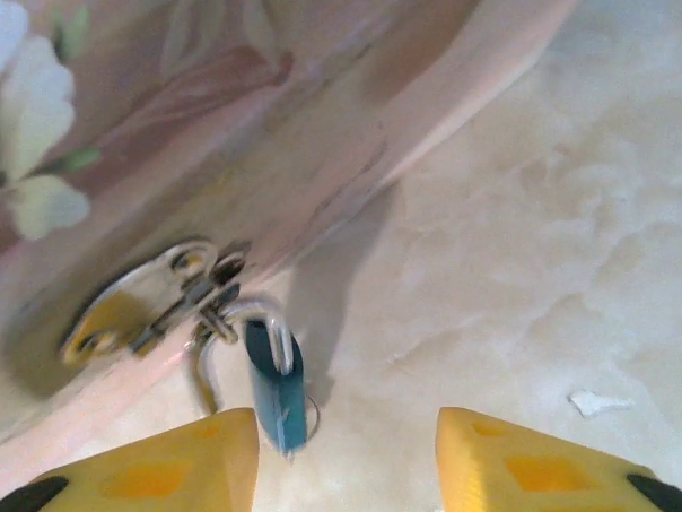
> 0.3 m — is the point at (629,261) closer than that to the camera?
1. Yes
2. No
1. Yes
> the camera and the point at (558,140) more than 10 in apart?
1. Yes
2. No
2. No
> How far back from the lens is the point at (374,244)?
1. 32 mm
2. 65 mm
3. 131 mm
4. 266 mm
3. 131 mm
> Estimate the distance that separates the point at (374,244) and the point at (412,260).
12 mm
